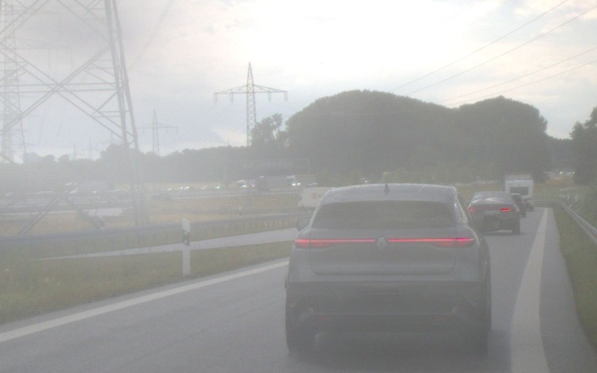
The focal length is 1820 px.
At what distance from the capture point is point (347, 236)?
583 inches

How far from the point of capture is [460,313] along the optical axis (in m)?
14.7

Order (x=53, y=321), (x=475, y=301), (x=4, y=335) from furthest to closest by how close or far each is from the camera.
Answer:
1. (x=53, y=321)
2. (x=4, y=335)
3. (x=475, y=301)

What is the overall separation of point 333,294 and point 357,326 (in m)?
0.32

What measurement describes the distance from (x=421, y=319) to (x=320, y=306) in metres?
0.83

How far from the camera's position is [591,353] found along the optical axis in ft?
53.7

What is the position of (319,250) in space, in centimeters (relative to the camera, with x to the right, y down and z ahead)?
(17, 52, 1481)

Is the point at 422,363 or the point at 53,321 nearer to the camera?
the point at 422,363

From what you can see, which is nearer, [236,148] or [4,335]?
[236,148]

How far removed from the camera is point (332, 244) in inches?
583

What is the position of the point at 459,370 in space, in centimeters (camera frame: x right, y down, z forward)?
(130, 147, 1469)

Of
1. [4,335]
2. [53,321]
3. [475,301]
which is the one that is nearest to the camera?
[475,301]

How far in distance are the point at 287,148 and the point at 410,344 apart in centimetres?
187

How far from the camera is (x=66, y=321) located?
20.2 metres

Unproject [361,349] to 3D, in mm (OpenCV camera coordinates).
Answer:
(509, 1316, 14775)

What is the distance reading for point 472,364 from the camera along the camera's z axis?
48.2 feet

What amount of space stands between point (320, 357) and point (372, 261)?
0.88m

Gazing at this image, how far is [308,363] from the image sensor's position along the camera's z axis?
14.7 m

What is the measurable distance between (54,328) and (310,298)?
536 cm

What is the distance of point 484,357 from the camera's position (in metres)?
14.7

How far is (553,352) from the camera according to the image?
16.5 m

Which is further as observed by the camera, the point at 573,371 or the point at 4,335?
the point at 4,335

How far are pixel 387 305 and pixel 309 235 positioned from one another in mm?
845
